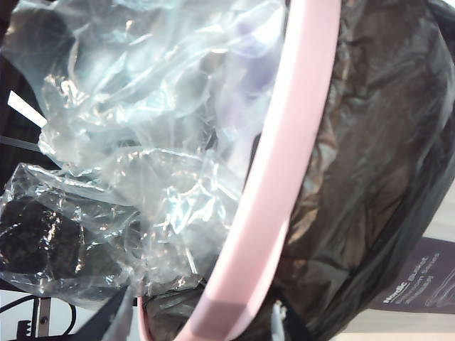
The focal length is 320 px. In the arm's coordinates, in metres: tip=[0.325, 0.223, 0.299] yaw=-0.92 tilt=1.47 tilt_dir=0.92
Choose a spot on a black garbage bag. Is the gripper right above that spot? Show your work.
Black garbage bag: at (370, 163)
Going straight down, the gripper lands at: (221, 298)
Gap right in the picture ~ 0.041 m
Gap up in the picture ~ 0.031 m
Picture right, in the arm's axes = (cos(yaw), sin(yaw)) = (cos(-0.92), sin(-0.92)) = (0.606, -0.796)
Picture up, in the arm's axes = (-sin(yaw), cos(yaw)) = (0.796, 0.606)
Move = gap right * picture right + gap up * picture up = 0.041 * (0.606, -0.796) + 0.031 * (0.796, 0.606) = (0.050, -0.014) m
Goal = tip + move = (0.325, 0.223) + (0.050, -0.014) = (0.375, 0.209) m
Length of the move = sqrt(0.050**2 + (-0.014)**2) = 0.052 m
Lined up (within 0.02 m)? 0.052 >= 0.02, so no
